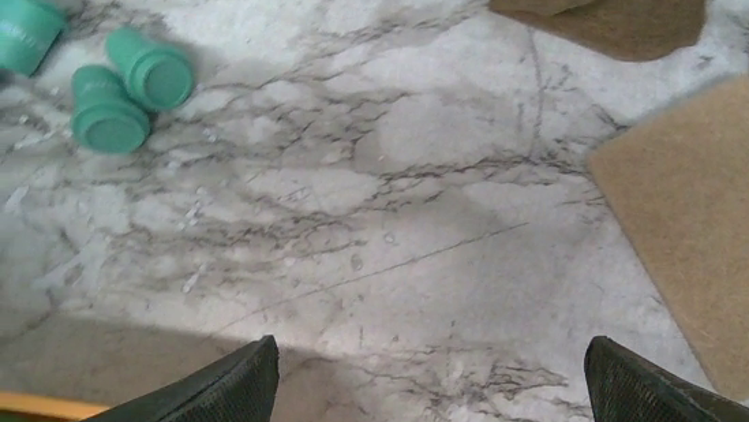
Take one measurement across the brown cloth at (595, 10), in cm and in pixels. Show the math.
True size ≈ 11.8 cm
Opposite edges: (493, 10), (704, 10)
Apparent size = 704 - 493 = 211 px
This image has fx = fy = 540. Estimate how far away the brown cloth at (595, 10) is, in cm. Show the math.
Distance from the camera = focal length × true size / apparent size = 540 × 11.8 / 211 = 30.2 cm
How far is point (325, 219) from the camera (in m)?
0.292
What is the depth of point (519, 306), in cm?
28.1
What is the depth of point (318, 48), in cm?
31.3
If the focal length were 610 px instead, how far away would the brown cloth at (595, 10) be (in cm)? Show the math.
Distance from the camera = focal length × true size / apparent size = 610 × 11.8 / 211 = 34.1 cm
